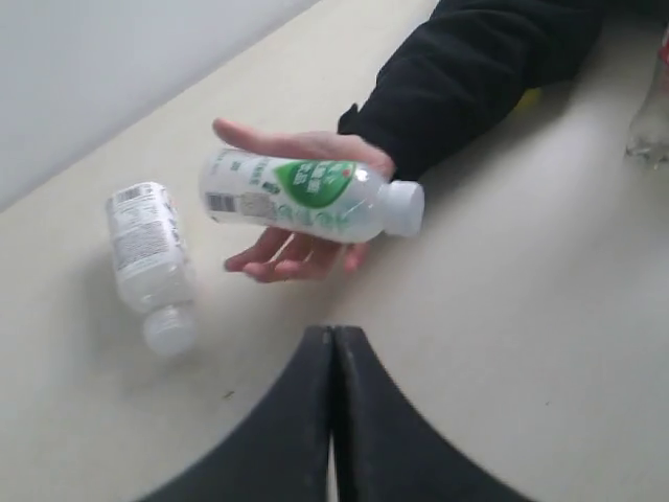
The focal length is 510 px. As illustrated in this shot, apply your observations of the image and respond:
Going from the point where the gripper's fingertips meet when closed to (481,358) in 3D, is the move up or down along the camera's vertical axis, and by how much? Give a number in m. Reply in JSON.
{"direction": "down", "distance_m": 0.074}

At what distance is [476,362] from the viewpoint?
1.368 ft

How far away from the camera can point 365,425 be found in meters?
0.077

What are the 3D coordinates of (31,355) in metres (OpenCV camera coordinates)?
(-0.278, 0.118, 0.480)

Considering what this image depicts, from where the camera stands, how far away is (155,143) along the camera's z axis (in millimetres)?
656

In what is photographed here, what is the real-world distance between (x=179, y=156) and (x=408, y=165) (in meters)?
0.309

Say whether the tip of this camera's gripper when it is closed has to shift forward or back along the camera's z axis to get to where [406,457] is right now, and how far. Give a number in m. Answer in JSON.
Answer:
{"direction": "back", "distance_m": 0.052}

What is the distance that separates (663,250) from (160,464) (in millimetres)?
459

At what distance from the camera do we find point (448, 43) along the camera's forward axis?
49.3 centimetres

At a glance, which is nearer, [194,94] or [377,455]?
[377,455]

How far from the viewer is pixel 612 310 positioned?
430mm

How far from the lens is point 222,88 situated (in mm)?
714

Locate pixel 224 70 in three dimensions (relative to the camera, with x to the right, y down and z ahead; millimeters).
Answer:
(-156, -226, 743)

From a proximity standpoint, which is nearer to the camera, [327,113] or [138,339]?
[138,339]

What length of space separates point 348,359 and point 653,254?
0.456 meters

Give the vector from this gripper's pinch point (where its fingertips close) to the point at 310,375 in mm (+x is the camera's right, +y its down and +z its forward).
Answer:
(-6, -6, -28)

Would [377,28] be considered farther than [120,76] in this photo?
Yes

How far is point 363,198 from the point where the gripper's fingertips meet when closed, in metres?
0.225

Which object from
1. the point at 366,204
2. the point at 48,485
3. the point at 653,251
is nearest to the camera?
the point at 366,204

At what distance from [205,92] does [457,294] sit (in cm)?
45.6

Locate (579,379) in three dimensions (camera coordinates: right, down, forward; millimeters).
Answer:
(189, 116, 397)

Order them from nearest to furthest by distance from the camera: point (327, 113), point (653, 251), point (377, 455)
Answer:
point (377, 455) → point (653, 251) → point (327, 113)

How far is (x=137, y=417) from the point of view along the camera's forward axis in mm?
428

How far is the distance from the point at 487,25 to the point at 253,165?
28.3cm

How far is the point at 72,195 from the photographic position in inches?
24.17

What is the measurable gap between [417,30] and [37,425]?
496 millimetres

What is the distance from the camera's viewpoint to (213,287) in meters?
0.501
